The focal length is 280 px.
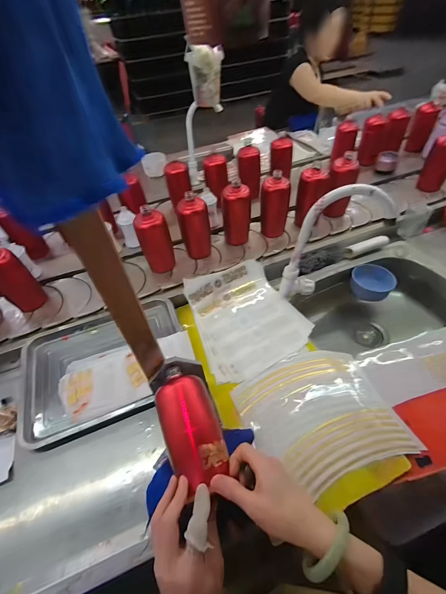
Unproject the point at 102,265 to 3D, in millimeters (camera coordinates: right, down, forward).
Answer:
(-143, -37, 326)

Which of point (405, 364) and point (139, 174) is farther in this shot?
point (139, 174)

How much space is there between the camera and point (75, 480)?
0.466 meters

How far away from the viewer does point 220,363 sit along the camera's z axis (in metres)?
0.595

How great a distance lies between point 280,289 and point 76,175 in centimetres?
62.7

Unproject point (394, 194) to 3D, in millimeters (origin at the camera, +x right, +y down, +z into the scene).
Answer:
(647, -387, 1038)

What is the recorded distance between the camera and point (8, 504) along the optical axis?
1.531 ft

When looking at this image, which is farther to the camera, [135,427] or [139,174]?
[139,174]

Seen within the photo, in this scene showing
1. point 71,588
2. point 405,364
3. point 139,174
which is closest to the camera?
point 71,588

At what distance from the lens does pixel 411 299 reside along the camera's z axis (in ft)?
2.545

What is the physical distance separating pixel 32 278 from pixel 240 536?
73.7 centimetres

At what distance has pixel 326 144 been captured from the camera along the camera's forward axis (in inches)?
52.12

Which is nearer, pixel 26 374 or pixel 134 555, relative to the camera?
pixel 134 555

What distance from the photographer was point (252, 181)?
0.999 metres

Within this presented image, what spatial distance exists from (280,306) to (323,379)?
20.7 cm

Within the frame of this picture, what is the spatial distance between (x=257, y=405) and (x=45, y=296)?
2.097 ft

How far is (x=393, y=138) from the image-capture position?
3.740 feet

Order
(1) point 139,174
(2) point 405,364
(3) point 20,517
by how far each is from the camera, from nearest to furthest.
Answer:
(3) point 20,517
(2) point 405,364
(1) point 139,174

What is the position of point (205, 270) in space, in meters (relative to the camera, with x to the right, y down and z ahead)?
(-0.050, -0.075, 0.790)

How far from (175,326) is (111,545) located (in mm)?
389

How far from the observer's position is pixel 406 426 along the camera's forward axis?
47.0cm

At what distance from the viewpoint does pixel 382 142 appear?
45.02 inches

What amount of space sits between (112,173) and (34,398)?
59.3cm
